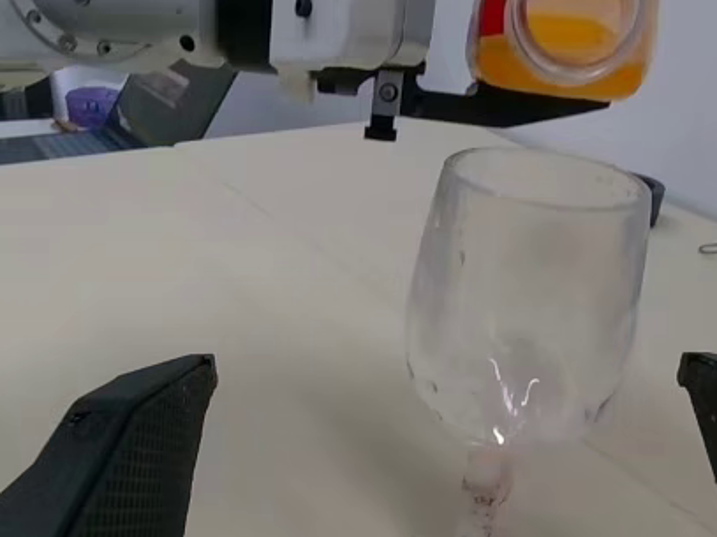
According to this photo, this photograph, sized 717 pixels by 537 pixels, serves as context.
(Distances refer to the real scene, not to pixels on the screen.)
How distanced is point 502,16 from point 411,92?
3.9 cm

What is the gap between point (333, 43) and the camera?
208 millimetres

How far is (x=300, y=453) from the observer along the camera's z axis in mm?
334

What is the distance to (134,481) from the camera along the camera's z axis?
0.072 metres

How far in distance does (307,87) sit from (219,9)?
0.045 meters

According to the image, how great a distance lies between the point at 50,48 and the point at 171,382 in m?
0.207

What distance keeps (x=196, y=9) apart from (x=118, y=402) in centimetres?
19.8

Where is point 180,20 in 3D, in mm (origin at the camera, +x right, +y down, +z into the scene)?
(-61, -86, 247)

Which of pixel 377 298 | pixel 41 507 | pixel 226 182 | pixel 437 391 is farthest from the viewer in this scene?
pixel 226 182

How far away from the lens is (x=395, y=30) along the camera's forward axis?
0.215 metres

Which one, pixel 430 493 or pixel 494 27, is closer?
pixel 494 27

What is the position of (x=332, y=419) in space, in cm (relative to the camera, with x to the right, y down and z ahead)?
(-1.3, 7.9, 35.9)

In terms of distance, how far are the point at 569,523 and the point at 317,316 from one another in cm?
21.0

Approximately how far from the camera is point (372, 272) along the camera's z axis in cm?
51.4

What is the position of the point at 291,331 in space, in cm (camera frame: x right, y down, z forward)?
(-4.1, 4.0, 43.2)

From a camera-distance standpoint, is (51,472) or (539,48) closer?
(51,472)

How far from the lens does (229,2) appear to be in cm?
24.8

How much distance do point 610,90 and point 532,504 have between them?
0.187 m

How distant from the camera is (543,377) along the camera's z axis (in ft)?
0.691

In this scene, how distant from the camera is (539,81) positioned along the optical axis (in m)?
0.231

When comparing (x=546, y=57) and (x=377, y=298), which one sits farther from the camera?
(x=377, y=298)

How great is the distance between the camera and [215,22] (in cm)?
25.2

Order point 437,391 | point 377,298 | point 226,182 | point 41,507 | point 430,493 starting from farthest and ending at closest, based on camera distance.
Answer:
point 226,182 → point 377,298 → point 430,493 → point 437,391 → point 41,507
